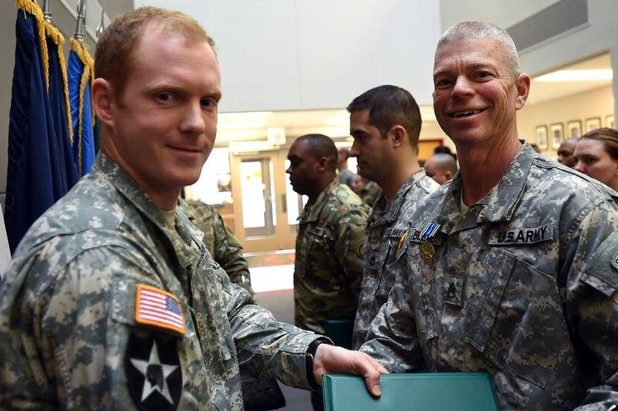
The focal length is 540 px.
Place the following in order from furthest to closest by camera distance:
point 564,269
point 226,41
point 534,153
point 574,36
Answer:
point 226,41 > point 574,36 > point 534,153 > point 564,269

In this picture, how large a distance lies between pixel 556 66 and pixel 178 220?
6.19 metres

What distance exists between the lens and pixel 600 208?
1251 millimetres

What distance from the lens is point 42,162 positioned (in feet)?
7.23

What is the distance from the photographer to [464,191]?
166cm

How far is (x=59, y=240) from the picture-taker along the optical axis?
99 centimetres

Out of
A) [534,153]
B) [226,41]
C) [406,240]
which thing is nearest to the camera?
[534,153]

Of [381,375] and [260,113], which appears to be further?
[260,113]

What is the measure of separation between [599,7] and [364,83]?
3.72 m

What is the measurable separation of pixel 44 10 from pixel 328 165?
1.93 m

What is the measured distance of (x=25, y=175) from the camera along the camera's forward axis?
2199 mm

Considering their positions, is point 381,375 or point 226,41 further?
point 226,41

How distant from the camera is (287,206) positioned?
38.2ft

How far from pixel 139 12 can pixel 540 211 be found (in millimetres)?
1068

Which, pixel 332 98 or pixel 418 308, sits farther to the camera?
pixel 332 98

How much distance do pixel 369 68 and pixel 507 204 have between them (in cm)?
744

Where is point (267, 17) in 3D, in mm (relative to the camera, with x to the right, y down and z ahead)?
(-627, -2864, 8242)

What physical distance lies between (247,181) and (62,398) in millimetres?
10681

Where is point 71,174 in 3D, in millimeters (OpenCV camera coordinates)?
(-1135, -151, 2659)

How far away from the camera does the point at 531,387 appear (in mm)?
1277

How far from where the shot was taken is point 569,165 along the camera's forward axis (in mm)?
4873

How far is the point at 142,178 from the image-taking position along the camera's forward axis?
125cm

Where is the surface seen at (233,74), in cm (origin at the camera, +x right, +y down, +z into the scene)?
(-113, -198, 819)
